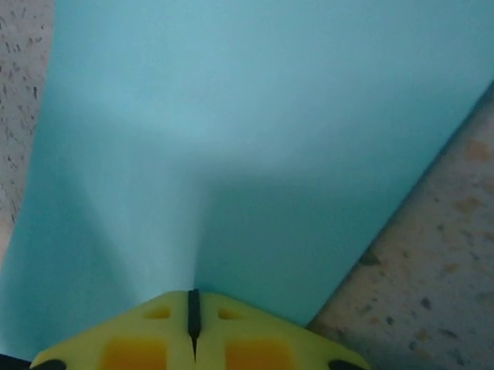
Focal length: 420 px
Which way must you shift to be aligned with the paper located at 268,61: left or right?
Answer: Right
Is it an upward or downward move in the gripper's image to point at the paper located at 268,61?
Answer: Up
